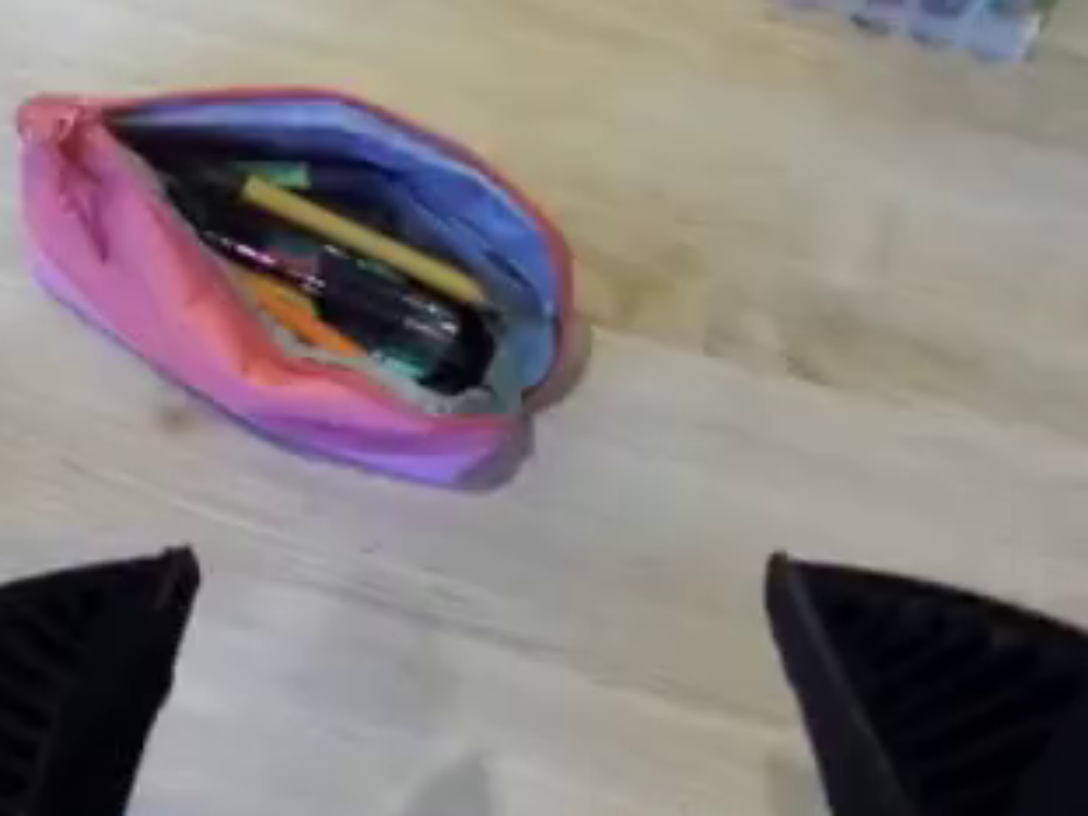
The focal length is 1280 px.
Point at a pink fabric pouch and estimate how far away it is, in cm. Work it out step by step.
Position in the image: (127, 267)
Opposite edges: (19, 130), (558, 382)
Size in pixels = √((558 - 19)² + (382 - 130)²) = 595 px
Real size ≈ 21.6 cm
Distance from the camera = focal length × real size / size in pixels = 1280 × 21.6 / 595 = 46.5 cm
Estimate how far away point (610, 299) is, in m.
0.52
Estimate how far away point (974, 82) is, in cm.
55.0
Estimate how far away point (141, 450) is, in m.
0.51
